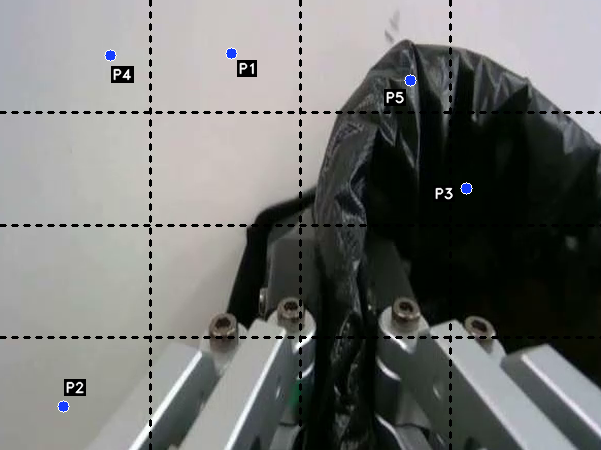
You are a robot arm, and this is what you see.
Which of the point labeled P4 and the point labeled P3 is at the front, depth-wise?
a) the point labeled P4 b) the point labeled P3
b
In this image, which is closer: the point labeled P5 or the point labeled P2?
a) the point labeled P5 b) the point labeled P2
a
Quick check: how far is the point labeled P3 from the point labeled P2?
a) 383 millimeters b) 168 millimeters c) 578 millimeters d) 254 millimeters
a
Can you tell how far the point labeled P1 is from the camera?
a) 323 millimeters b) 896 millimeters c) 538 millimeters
a
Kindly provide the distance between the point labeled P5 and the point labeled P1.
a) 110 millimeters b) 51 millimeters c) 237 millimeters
c
